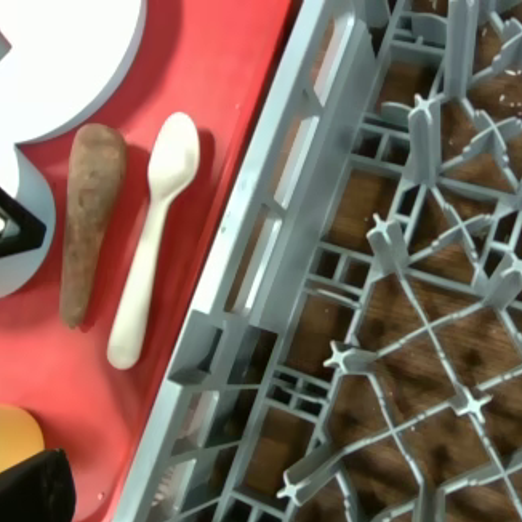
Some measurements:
Q: Would you say the end effector should go up or down, in its camera view, to point directly at the spoon @ (176, 144)?
A: Up.
Q: Is the tool tip left of the spoon @ (176, 144)? (yes/no)
A: No.
Q: How far must the end effector move forward until its tips are level with the spoon @ (176, 144)?
A: Roughly 25.5 cm.
